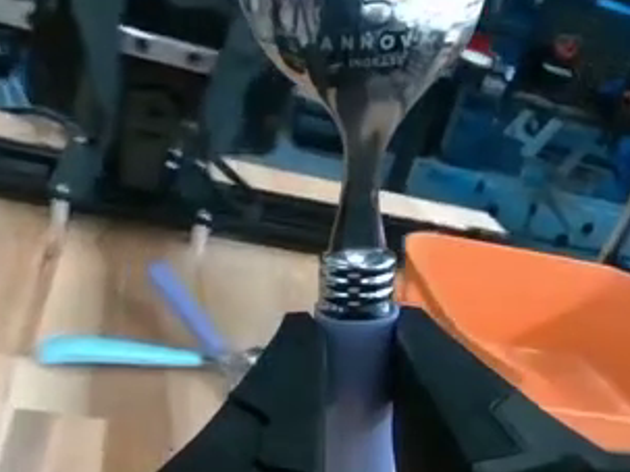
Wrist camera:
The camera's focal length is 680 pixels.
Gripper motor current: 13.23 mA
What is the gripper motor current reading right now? 13.23 mA
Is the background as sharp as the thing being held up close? No, the background is noticeably blurrier than the held utensil.
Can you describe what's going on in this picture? Dark gripper fingers are holding a shiny metal utensil by its pale purple handle above a wooden surface. Two more utensils, one with a turquoise handle and one with a purple handle, lie on the left, and an open plastic container sits on the right. Behind them is a blurry, cluttered area with dark and blue shapes.
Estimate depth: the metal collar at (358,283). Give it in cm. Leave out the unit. 9.8
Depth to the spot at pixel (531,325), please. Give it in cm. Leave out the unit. 51.4
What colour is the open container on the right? It is bright orange.
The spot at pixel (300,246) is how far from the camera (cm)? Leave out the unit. 56.6
